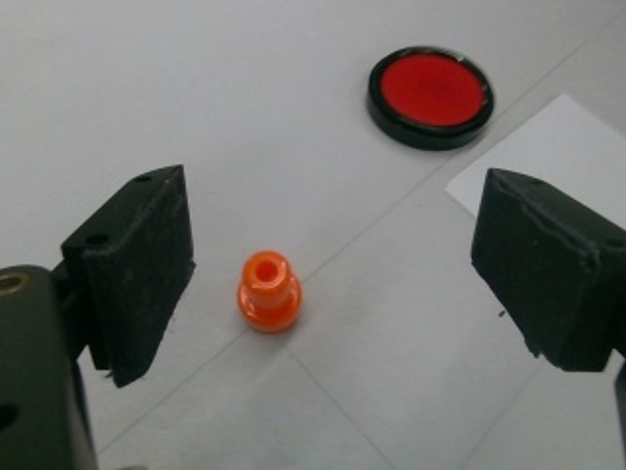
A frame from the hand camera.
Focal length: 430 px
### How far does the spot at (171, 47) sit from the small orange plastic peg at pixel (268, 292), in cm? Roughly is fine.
18 centimeters

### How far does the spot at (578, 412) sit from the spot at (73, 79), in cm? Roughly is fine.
30 centimeters

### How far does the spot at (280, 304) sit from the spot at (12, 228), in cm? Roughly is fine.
13 centimeters

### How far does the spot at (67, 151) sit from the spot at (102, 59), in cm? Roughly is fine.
7 centimeters

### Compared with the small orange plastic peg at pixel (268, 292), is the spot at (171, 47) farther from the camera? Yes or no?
yes

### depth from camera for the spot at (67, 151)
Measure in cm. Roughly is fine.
21 centimeters

